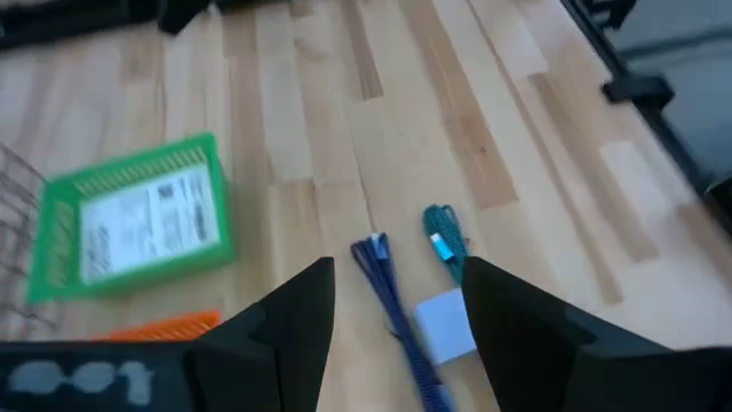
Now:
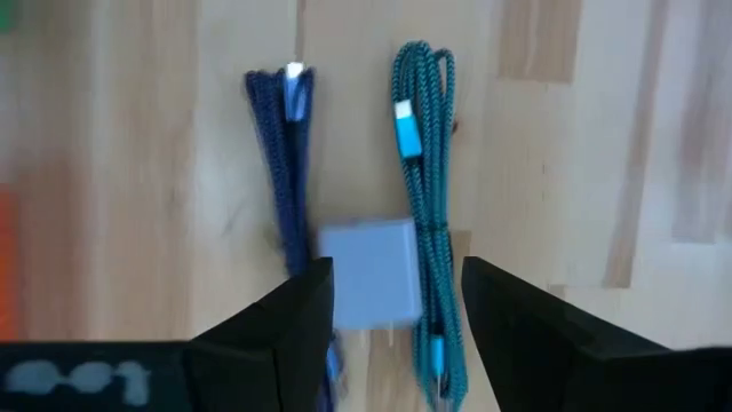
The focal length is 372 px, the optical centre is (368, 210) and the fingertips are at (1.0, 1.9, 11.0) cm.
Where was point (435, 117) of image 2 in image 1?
[453, 236]
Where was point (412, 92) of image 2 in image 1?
[437, 228]
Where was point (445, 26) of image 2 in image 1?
[442, 195]
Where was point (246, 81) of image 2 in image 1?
[352, 249]
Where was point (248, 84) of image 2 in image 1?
[353, 250]
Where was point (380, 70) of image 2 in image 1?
[418, 225]
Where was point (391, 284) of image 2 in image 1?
[461, 326]
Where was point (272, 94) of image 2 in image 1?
[368, 249]
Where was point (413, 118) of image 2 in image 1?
[442, 240]
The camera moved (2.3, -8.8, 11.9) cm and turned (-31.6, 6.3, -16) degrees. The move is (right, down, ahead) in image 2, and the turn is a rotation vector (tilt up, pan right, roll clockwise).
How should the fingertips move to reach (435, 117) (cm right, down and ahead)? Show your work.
In image 1: (453, 236)
Lens distortion: small
With the camera's turn undone = (453, 236) rotated by (31.6, -6.3, 16) degrees = (436, 40)
Parallax in y = 40 - 117 = -77 px
Pixels from centre = 40 - 210 = -170 px
Depth = (focal length · move down - pixels from centre · move ahead) / parallax = (372 · (-8.8) - (-170) · 11.9) / (-77) = (-3273.6 - (-2023)) / (-77) = -1250.6 / (-77) = 16.2 cm
Right of the camera = (x - centre x) · depth / focal length = (435 - 368) · 16.2 / 372 = 2.9 cm
Down from the camera = (y - centre y) · depth / focal length = (117 - 210) · 16.2 / 372 = -4.0 cm
Offset = (right, down, depth) - fingertips = (2.9, -4.0, 16.2) - (1.0, 1.9, 11.0) = (1.9, -5.9, 5.2) cm
Between the fingers? no
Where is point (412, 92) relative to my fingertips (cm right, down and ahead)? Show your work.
In image 1: (437, 228)
Lens distortion: small
With the camera's turn undone = (437, 228) rotated by (31.6, -6.3, 16) degrees = (424, 26)
Parallax in y = 26 - 92 = -66 px
Pixels from centre = 26 - 210 = -184 px
Depth = (focal length · move down - pixels from centre · move ahead) / parallax = (372 · (-8.8) - (-184) · 11.9) / (-66) = (-3273.6 - (-2189.6)) / (-66) = -1084 / (-66) = 16.4 cm
Right of the camera = (x - centre x) · depth / focal length = (412 - 368) · 16.4 / 372 = 1.9 cm
Down from the camera = (y - centre y) · depth / focal length = (92 - 210) · 16.4 / 372 = -5.2 cm
Offset = (right, down, depth) - fingertips = (1.9, -5.2, 16.4) - (1.0, 1.9, 11.0) = (0.9, -7.1, 5.4) cm
Between the fingers? no
